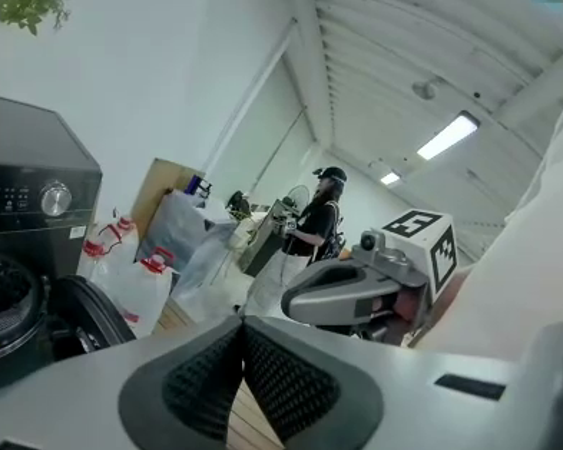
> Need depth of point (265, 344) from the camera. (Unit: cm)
about 8.9 cm
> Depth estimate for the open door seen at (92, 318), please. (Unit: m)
about 0.252 m
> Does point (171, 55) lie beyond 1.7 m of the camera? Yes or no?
no
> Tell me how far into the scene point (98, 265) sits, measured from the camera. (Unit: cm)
about 58.0 cm
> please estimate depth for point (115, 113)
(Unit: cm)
about 84.0 cm
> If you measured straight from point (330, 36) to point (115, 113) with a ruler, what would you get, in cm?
about 226.5 cm
